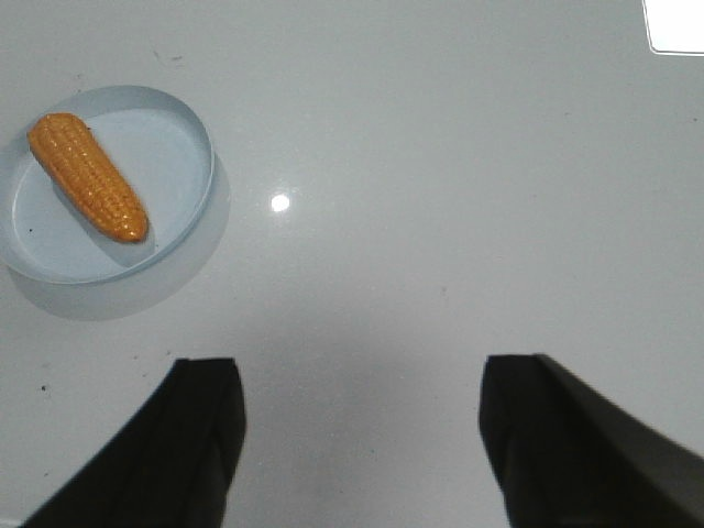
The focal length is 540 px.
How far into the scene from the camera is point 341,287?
1.303 feet

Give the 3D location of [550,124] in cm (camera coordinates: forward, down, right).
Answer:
(44.5, -10.3, 16.5)

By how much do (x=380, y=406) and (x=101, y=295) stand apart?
0.729ft

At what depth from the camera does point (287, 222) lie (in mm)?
423

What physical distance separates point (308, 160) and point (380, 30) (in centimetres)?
15.3

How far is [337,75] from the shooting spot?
1.586 feet

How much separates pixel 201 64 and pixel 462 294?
31.6 centimetres

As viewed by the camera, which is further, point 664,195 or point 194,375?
point 664,195

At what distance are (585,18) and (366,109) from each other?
0.715ft

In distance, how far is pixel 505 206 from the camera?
0.42 m

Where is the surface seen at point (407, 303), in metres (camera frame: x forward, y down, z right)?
(0.389, 0.037, 0.042)

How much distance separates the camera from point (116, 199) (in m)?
0.40

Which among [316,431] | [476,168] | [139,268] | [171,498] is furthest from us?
[476,168]

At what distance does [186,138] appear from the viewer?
0.46 meters

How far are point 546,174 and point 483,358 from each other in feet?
0.52

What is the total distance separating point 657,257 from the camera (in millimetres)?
390

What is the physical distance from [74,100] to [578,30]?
17.56 inches

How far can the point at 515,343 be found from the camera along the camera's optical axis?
371mm

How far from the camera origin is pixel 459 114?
0.46m

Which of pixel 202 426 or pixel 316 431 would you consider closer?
pixel 202 426

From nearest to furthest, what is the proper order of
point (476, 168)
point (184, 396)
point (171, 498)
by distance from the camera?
point (171, 498), point (184, 396), point (476, 168)

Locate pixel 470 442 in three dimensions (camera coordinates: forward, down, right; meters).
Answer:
(0.347, 0.122, 0.078)

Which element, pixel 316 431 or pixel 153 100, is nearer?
pixel 316 431
